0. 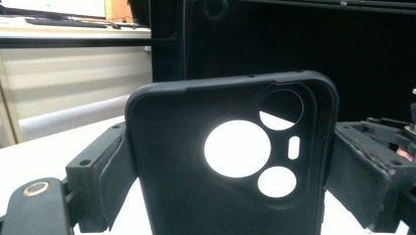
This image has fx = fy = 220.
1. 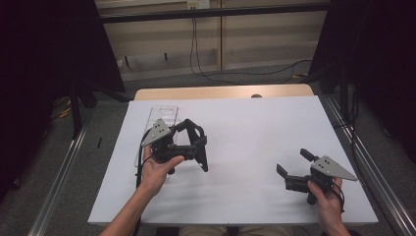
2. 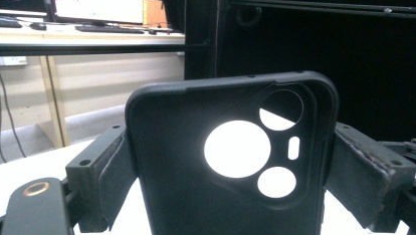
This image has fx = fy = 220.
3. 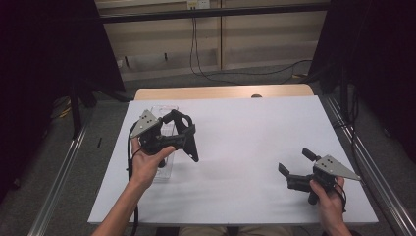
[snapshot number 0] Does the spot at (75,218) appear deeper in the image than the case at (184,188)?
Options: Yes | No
No
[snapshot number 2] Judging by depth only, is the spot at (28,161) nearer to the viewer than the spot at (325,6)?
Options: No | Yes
Yes
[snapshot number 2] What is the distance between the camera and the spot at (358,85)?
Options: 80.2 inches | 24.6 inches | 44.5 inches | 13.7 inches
44.5 inches
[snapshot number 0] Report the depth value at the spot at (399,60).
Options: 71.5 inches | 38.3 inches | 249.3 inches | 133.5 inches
38.3 inches
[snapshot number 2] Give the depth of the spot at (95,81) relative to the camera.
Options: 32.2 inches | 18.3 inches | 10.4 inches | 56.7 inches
56.7 inches
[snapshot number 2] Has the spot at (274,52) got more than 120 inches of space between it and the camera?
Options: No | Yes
No
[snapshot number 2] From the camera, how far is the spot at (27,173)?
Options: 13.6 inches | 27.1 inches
13.6 inches
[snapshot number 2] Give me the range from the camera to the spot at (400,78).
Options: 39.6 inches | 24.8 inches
39.6 inches
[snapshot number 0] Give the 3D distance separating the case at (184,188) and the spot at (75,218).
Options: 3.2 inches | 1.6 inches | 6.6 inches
1.6 inches
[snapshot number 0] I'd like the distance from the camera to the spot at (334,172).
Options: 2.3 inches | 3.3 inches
3.3 inches
